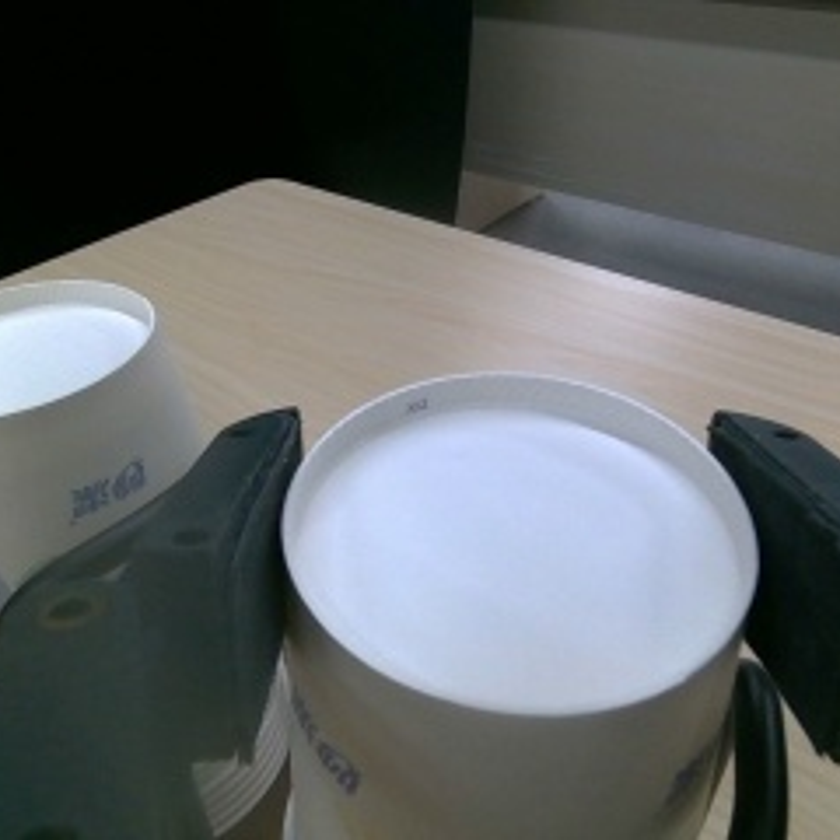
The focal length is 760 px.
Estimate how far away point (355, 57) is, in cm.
114.4
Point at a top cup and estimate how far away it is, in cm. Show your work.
Pixel: (519, 593)
Edge pixels: (292, 605), (750, 605)
Apparent size = 750 - 292 = 458 px
True size ~ 4.6 cm
Depth = focal length * true size / apparent size = 760 * 4.6 / 458 = 7.6 cm
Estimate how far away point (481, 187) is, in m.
1.82
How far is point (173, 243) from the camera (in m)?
0.53
